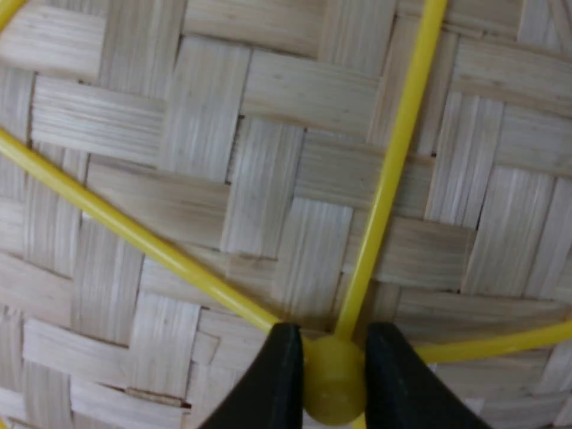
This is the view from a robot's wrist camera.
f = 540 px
[request] Is the spot at pixel x=515, y=381 in excess of 30 cm from the lens? True or false?
[reply] false
[request] Tell me the distance from the camera to the spot at pixel x=274, y=345. Answer in cm.
[reply] approximately 10.3 cm
[request] distance from camera to the spot at pixel x=342, y=265? Answer in cm.
[reply] approximately 11.0 cm
[request] How far is the spot at pixel x=214, y=245 from where the picture was taken? Answer in cm.
[reply] approximately 11.1 cm
[request] How far does the spot at pixel x=89, y=210 lie from the point of view of this shot? Answer in cm.
[reply] approximately 11.0 cm
[request] What distance separates the spot at pixel x=395, y=279 from the camera? Answer in cm.
[reply] approximately 11.1 cm
[request] camera to the spot at pixel x=501, y=341 distance pls
Answer in cm.
[reply] approximately 11.6 cm
